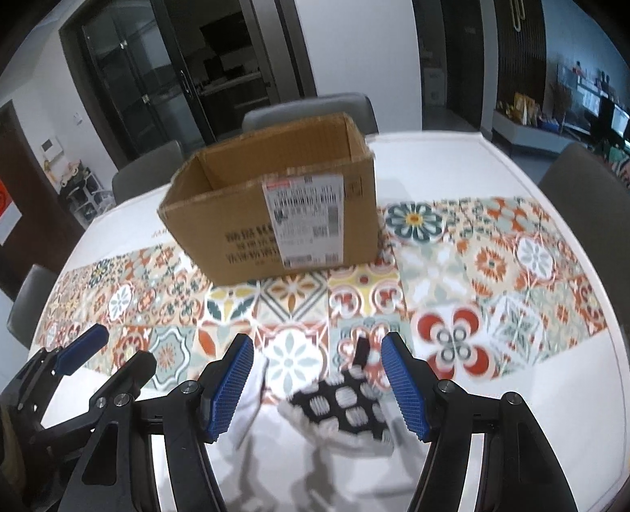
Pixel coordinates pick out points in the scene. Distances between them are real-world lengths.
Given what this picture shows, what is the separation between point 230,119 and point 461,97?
3.019m

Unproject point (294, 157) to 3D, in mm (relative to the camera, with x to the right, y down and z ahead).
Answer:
(-30, -143, 343)

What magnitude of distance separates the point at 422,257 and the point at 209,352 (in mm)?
300

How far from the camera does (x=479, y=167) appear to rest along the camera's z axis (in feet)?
1.385

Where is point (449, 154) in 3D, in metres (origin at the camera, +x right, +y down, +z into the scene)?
(0.299, -0.231, 0.468)

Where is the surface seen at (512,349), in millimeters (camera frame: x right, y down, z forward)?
(221, 100, 198)

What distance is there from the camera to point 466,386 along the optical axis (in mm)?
191

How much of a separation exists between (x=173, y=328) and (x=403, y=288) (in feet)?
1.049

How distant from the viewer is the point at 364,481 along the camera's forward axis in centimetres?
15.4

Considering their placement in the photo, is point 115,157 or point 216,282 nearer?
point 216,282

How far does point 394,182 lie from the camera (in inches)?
16.72

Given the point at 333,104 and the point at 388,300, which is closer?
the point at 388,300

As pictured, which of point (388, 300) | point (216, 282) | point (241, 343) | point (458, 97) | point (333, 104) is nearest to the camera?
point (241, 343)

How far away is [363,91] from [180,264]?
50.16 inches

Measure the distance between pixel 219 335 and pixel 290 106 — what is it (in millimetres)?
590

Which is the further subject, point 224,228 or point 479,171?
point 479,171

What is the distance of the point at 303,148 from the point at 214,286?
0.237 meters

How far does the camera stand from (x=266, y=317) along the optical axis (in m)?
0.295

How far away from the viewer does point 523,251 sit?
274 millimetres

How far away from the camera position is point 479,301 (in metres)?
0.247

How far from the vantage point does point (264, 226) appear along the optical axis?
0.255 m

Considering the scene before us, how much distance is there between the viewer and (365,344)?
0.238 metres

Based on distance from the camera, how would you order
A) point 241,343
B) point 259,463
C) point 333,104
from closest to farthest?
point 241,343
point 259,463
point 333,104
